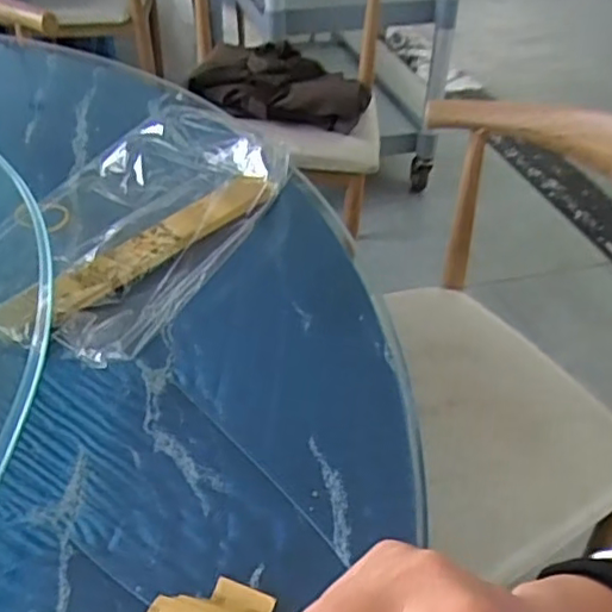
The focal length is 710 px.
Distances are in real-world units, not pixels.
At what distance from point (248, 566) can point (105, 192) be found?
367 mm

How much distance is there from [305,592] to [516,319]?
1.371 metres

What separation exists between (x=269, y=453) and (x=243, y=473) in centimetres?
2.1

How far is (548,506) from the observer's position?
752 mm

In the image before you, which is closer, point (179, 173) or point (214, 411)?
point (214, 411)

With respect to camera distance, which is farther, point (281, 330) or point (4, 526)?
point (281, 330)

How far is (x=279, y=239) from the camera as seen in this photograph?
610mm

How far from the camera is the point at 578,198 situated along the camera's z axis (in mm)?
2032

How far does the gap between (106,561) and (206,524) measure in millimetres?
54

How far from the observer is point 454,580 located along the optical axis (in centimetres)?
21.3

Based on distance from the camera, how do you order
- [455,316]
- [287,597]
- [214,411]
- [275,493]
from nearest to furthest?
[287,597], [275,493], [214,411], [455,316]

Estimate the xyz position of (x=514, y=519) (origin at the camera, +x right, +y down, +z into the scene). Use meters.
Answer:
(0.220, 0.225, 0.738)

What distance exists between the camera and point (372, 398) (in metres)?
0.447

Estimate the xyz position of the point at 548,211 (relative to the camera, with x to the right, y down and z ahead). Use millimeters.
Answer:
(691, -267, 2061)

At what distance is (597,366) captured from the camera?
153.1 centimetres

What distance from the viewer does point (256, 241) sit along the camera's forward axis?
624 mm

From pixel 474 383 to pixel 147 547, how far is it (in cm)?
60.6

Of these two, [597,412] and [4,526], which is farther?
[597,412]

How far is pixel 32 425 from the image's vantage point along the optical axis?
424mm

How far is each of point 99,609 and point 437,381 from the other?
1.984ft

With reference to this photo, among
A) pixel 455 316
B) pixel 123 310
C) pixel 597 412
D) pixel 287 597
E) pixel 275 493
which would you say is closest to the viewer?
pixel 287 597

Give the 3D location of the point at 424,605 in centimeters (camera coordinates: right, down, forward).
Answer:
(3.5, 8.9, 20.8)

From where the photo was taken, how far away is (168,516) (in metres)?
0.375
